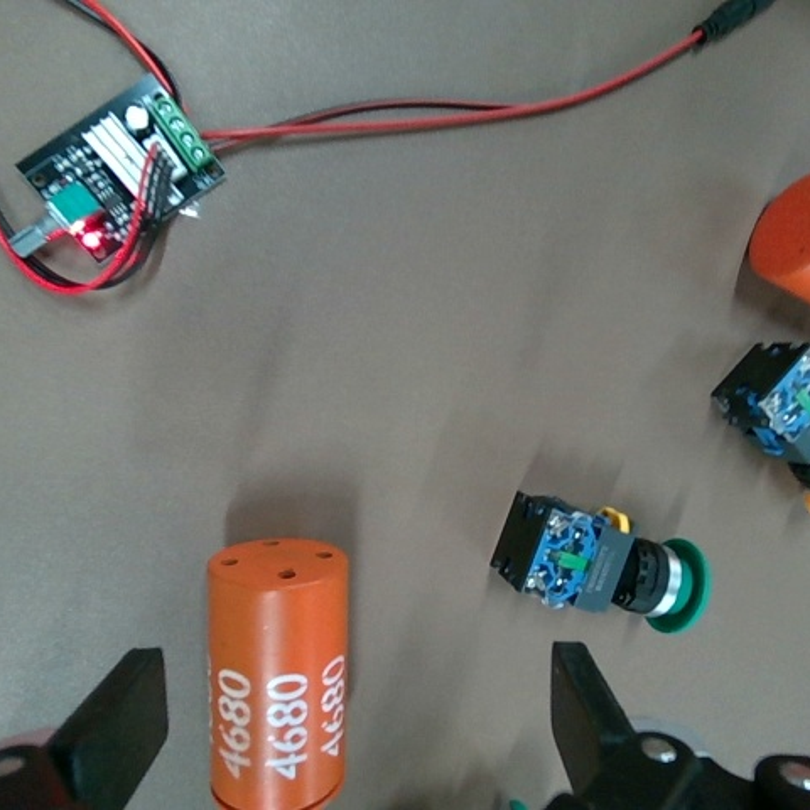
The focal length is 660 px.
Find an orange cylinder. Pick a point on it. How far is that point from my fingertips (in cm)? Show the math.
Where the fingertips would meet: at (362, 659), depth ~ 16.4 cm
Orange cylinder: at (275, 591), depth ~ 19.5 cm
Ahead = object depth - fingertip depth = 19.5 - 16.4 = 3.1 cm
Right of the fingertips ~ -2.8 cm
Down from the fingertips ~ -0.9 cm
Total distance = sqrt(ahead**2 + right**2 + down**2) = sqrt(3.1**2 + (-2.8)**2 + (-0.9)**2) = 4.3 cm
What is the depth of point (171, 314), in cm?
21.4
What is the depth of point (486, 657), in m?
0.266
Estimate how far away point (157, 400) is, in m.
0.216
